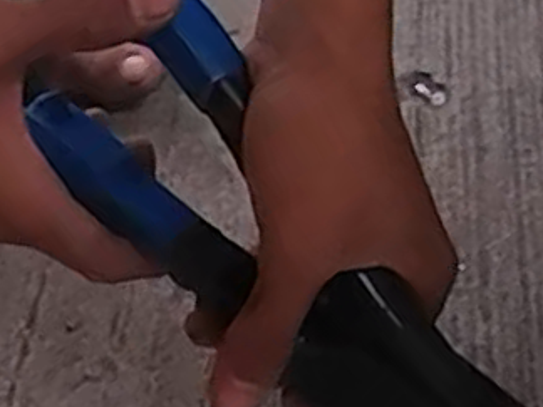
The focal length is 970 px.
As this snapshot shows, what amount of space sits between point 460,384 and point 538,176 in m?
0.219

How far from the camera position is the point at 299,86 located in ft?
0.937

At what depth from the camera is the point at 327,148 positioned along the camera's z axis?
0.929 feet

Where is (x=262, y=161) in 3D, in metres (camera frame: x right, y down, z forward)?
(-0.002, -0.013, 0.290)

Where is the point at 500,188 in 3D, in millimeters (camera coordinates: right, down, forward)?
(116, -8, 482)

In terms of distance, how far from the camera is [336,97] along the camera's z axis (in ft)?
0.930

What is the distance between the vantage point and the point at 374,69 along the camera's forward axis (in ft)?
0.951

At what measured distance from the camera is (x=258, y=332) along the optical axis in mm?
293

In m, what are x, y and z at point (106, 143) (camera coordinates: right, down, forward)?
(-0.061, -0.023, 0.372)

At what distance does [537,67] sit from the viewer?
52.6cm

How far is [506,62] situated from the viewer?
0.529 m

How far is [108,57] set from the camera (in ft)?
1.665

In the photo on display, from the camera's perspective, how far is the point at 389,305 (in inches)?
11.74

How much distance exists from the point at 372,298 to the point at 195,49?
3.86 inches
